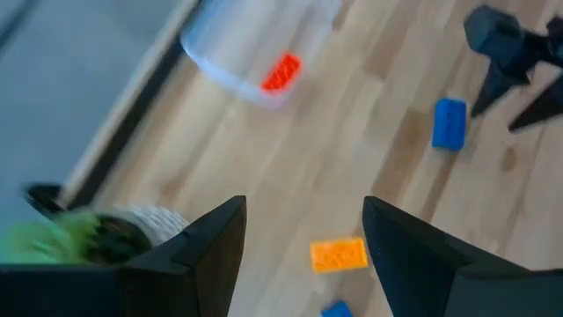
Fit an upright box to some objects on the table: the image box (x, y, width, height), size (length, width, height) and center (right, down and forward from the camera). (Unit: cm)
blue block: [432, 99, 34, 52]; [6.6, 4.0, 1.8]; [22.0, -4.2, 37.4] cm

